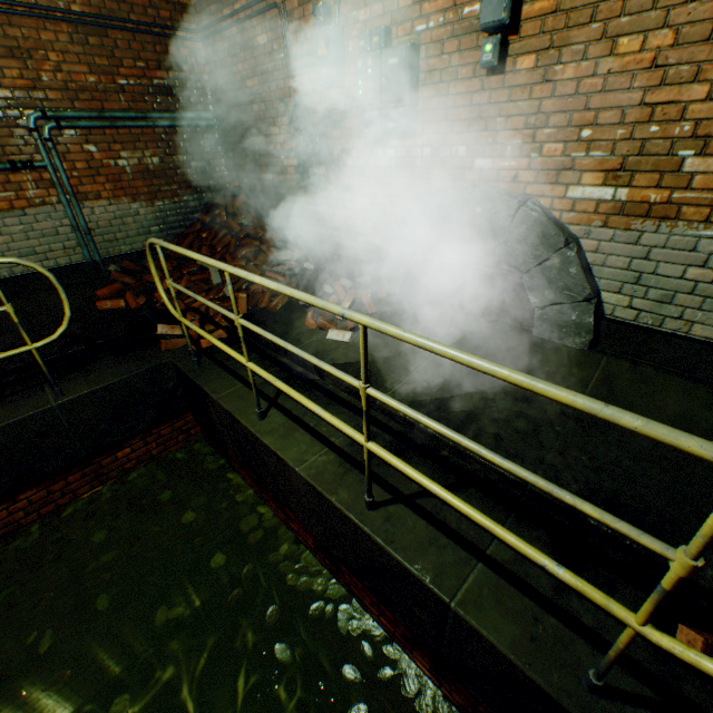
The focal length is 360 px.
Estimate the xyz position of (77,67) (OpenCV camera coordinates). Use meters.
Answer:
(-3.36, -3.48, 4.30)

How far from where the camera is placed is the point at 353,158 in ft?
13.0

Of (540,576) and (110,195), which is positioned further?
(110,195)

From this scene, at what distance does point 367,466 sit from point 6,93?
567 cm

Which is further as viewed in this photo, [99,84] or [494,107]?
[99,84]

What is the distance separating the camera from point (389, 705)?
3.48 meters

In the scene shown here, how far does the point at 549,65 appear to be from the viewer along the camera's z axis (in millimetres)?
2475

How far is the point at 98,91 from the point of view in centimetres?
450

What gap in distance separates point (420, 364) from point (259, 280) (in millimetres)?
1786

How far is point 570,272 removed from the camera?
271 centimetres

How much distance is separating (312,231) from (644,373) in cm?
405

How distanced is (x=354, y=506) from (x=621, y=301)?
250 cm

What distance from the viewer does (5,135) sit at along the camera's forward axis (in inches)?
160

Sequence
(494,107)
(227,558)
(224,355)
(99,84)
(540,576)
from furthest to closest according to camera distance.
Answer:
(227,558)
(99,84)
(224,355)
(494,107)
(540,576)

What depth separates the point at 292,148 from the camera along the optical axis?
181 inches

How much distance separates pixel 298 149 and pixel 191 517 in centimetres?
446

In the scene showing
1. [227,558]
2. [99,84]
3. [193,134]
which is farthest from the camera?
[227,558]

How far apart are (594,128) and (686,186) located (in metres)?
0.69

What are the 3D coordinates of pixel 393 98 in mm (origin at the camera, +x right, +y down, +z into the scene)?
(331, -2288, 3162)

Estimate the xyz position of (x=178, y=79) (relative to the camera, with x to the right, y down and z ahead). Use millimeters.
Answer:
(-2512, -3913, 5039)

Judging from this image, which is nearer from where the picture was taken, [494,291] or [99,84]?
[494,291]

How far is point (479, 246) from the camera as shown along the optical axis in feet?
10.9

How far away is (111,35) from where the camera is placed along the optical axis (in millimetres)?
4414
